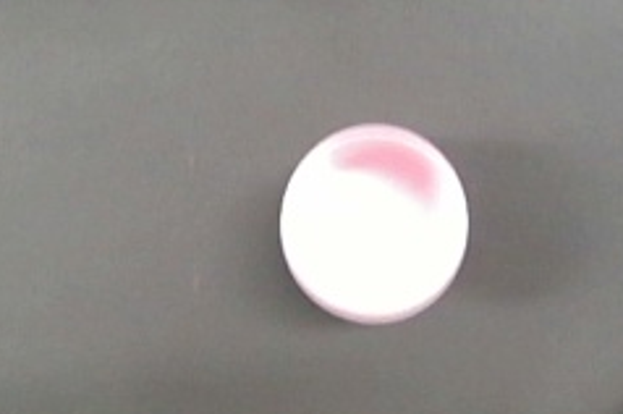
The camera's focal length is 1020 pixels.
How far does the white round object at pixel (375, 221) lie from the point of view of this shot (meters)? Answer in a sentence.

The scene depth at the white round object at pixel (375, 221) is 0.449m.

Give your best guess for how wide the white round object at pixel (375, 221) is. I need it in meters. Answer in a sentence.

The white round object at pixel (375, 221) is roughly 0.079m across.

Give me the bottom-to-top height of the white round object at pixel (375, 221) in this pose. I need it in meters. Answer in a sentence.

As it sits, the white round object at pixel (375, 221) is 0.068m tall.

